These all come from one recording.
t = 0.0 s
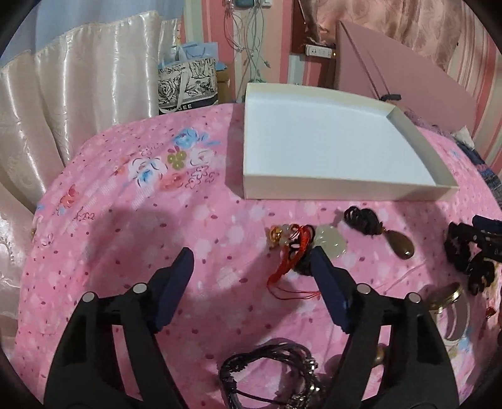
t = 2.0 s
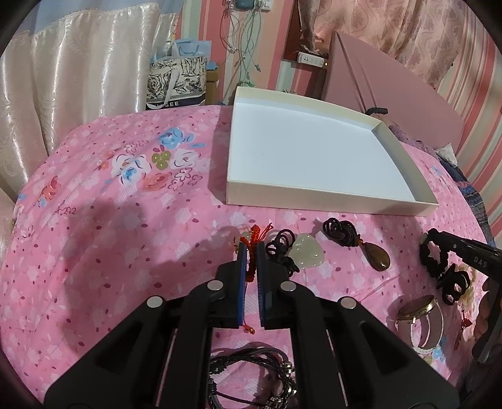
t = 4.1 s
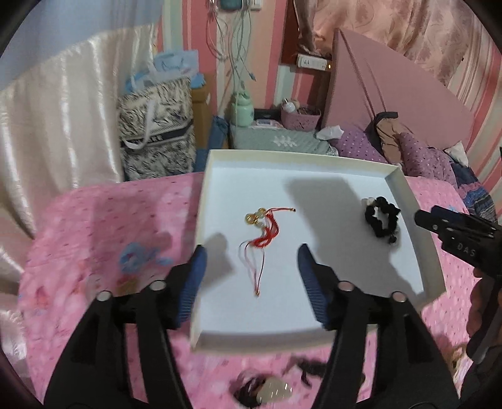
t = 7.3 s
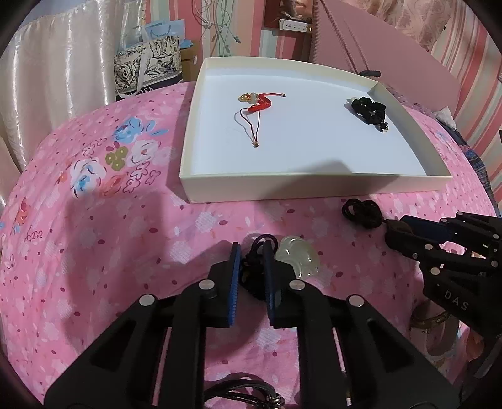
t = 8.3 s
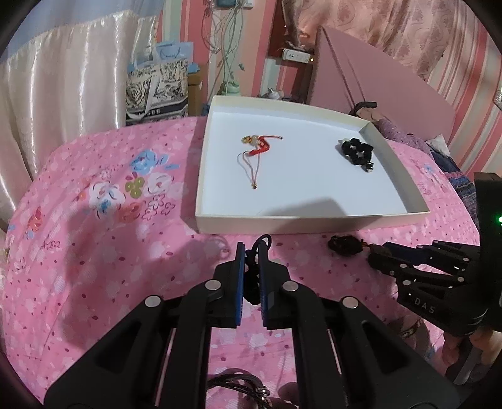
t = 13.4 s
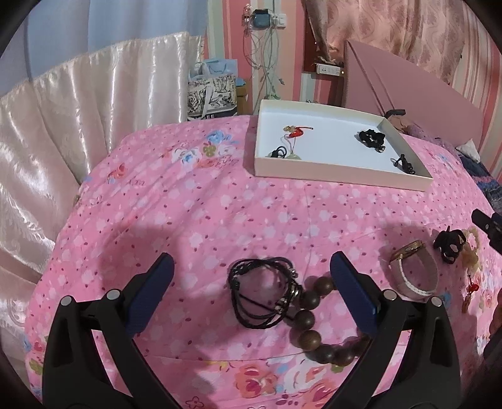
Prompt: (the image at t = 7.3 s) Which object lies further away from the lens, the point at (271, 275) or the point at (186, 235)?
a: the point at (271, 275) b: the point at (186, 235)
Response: b

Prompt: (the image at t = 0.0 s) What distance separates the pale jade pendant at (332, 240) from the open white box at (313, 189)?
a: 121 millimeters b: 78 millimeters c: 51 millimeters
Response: c

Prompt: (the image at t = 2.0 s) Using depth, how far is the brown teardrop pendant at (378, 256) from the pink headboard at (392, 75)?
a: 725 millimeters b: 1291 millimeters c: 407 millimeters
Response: b

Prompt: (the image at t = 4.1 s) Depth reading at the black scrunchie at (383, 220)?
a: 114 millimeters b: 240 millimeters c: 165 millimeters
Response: b

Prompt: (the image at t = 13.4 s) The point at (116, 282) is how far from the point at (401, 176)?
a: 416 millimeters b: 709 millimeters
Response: a

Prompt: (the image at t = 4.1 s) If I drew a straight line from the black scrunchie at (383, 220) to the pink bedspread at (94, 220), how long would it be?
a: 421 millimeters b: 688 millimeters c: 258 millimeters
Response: a

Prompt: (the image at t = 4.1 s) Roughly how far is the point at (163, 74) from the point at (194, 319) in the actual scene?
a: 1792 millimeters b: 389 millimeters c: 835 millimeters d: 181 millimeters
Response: c

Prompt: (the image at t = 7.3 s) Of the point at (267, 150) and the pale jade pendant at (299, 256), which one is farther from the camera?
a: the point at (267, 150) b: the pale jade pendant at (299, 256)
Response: a

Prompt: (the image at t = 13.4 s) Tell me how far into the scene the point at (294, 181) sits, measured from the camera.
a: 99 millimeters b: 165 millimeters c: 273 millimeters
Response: c

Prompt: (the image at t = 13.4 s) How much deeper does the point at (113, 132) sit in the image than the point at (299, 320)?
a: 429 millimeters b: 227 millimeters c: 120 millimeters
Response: b

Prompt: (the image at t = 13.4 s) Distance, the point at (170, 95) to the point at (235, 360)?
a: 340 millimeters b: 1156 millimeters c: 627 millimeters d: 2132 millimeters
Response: c

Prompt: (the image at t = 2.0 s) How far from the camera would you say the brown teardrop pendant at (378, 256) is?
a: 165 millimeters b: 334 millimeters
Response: a

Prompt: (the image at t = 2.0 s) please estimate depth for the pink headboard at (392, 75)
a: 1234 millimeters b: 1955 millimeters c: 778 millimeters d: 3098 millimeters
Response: c

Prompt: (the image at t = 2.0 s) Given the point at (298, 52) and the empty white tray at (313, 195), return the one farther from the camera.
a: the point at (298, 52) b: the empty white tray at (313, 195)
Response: a

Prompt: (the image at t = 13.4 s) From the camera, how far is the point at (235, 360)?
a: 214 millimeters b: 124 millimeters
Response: b

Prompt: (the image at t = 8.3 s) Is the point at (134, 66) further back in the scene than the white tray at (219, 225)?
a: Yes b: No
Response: a

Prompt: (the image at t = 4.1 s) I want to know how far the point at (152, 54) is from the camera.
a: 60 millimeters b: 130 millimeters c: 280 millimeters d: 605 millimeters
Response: d

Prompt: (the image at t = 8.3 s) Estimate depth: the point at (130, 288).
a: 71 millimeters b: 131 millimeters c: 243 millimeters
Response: b

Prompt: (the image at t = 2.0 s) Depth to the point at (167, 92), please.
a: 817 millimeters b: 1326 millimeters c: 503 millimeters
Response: c

